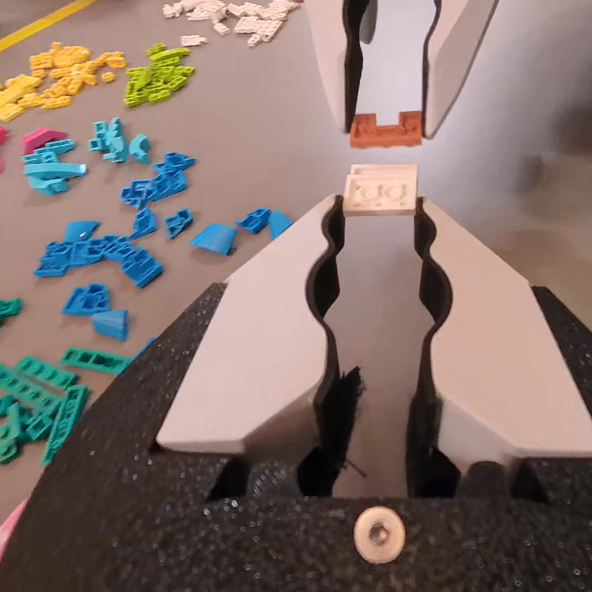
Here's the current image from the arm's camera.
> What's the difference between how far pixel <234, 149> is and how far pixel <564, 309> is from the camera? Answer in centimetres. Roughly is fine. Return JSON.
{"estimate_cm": 21}
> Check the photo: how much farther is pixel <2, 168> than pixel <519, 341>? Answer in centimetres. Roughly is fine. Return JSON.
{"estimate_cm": 26}
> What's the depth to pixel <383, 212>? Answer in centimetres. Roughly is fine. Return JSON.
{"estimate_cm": 13}
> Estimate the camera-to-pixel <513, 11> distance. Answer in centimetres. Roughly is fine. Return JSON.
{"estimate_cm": 32}
